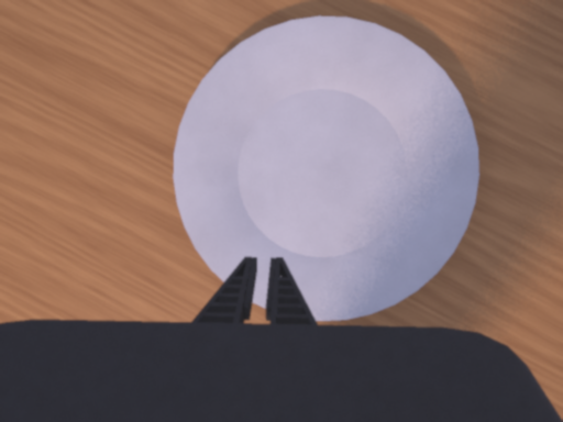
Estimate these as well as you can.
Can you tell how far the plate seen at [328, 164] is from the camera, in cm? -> Around 30.9 cm.
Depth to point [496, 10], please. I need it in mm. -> Its depth is about 285 mm.
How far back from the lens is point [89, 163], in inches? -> Depth: 13.1 in.
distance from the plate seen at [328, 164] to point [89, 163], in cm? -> 18.0 cm
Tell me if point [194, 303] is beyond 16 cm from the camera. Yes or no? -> yes
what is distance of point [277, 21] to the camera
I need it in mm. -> It's roughly 302 mm from the lens.
